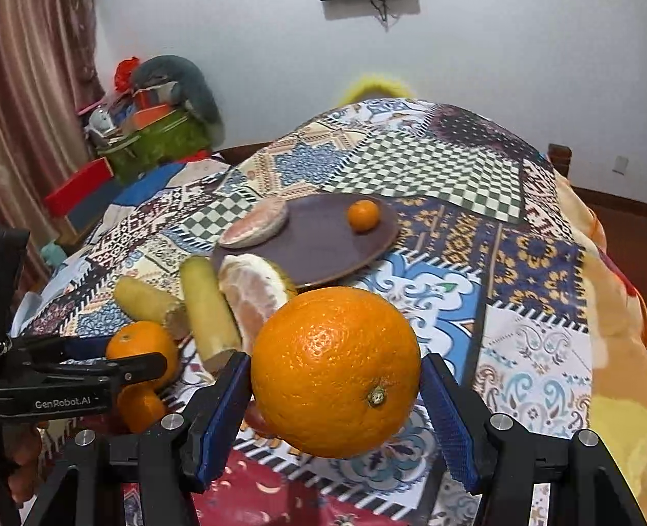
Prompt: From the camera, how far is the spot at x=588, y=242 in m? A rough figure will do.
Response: The spot at x=588, y=242 sits about 0.29m away.

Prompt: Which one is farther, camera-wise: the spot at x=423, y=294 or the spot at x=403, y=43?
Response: The spot at x=403, y=43 sits farther back.

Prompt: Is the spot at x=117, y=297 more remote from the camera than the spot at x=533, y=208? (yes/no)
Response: no

